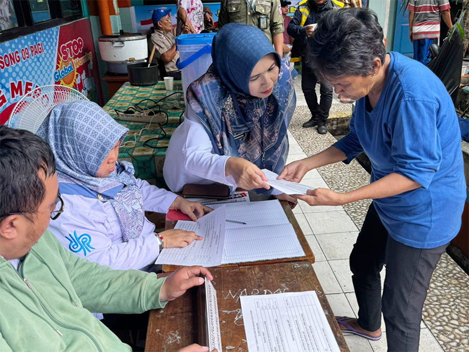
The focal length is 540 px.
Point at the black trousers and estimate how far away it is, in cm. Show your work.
Location: (312, 95)
Opposite edges: (303, 61), (326, 119)
Size in pixels = √((326 − 303)² + (119 − 61)²) = 62 px
Actual size ≈ 50.2 cm
Distance from the camera = focal length × actual size ÷ size in pixels = 540 × 50.2 ÷ 62 = 437.2 cm
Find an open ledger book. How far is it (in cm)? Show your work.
Location: (237, 236)
Opposite edges: (159, 253), (292, 226)
Size in pixels = √((292 − 159)² + (253 − 226)²) = 136 px
Actual size ≈ 41.5 cm
Distance from the camera = focal length × actual size ÷ size in pixels = 540 × 41.5 ÷ 136 = 164.8 cm
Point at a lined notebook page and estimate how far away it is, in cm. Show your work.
Location: (261, 244)
Opposite edges: (224, 246), (299, 241)
Size in pixels = √((299 − 224)² + (246 − 241)²) = 75 px
Actual size ≈ 22.3 cm
Distance from the camera = focal length × actual size ÷ size in pixels = 540 × 22.3 ÷ 75 = 160.6 cm
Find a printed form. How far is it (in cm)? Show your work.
Location: (201, 247)
Opposite edges: (156, 263), (225, 216)
Size in pixels = √((225 − 156)² + (263 − 216)²) = 83 px
Actual size ≈ 25.2 cm
Distance from the camera = focal length × actual size ÷ size in pixels = 540 × 25.2 ÷ 83 = 164.0 cm
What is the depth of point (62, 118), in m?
1.621
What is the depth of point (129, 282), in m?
1.486
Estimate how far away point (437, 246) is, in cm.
159.1
